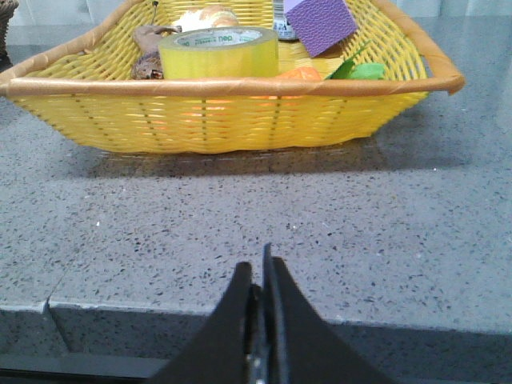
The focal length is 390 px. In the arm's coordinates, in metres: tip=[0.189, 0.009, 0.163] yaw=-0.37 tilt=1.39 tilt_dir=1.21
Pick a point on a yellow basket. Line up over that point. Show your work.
Yellow basket: at (75, 86)
Going straight down, the gripper lands: below the picture
Error right in the picture ~ -0.111 m
Error up in the picture ~ 0.153 m
Picture right, in the arm's axes = (cos(yaw), sin(yaw)) = (cos(-0.37), sin(-0.37)) = (0.932, -0.362)
Picture up, in the arm's axes = (-sin(yaw), cos(yaw)) = (0.362, 0.932)
Move = error right * picture right + error up * picture up = -0.111 * (0.932, -0.362) + 0.153 * (0.362, 0.932) = (-0.048, 0.183) m
New position = tip + move = (0.189, 0.009) + (-0.048, 0.183) = (0.141, 0.192) m
Distance to move = sqrt((-0.048)**2 + 0.183**2) = 0.189 m
Lined up before the move (within 0.02 m)? 0.189 >= 0.02, so no
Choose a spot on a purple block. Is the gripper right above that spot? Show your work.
Purple block: at (321, 23)
Going straight down, the gripper lands: below the picture
Error right in the picture ~ 0.069 m
Error up in the picture ~ 0.376 m
Picture right, in the arm's axes = (cos(yaw), sin(yaw)) = (cos(-0.37), sin(-0.37)) = (0.932, -0.362)
Picture up, in the arm's axes = (-sin(yaw), cos(yaw)) = (0.362, 0.932)
Move = error right * picture right + error up * picture up = 0.069 * (0.932, -0.362) + 0.376 * (0.362, 0.932) = (0.200, 0.325) m
New position = tip + move = (0.189, 0.009) + (0.200, 0.325) = (0.389, 0.334) m
Distance to move = sqrt(0.200**2 + 0.325**2) = 0.382 m
Lined up (within 0.02 m)? 0.382 >= 0.02, so no
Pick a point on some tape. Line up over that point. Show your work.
Tape: at (225, 51)
Going straight down, the gripper lands: below the picture
Error right in the picture ~ -0.026 m
Error up in the picture ~ 0.238 m
Picture right, in the arm's axes = (cos(yaw), sin(yaw)) = (cos(-0.37), sin(-0.37)) = (0.932, -0.362)
Picture up, in the arm's axes = (-sin(yaw), cos(yaw)) = (0.362, 0.932)
Move = error right * picture right + error up * picture up = -0.026 * (0.932, -0.362) + 0.238 * (0.362, 0.932) = (0.062, 0.231) m
New position = tip + move = (0.189, 0.009) + (0.062, 0.231) = (0.251, 0.240) m
Distance to move = sqrt(0.062**2 + 0.231**2) = 0.239 m
Lined up before the move (within 0.02 m)? 0.239 >= 0.02, so no
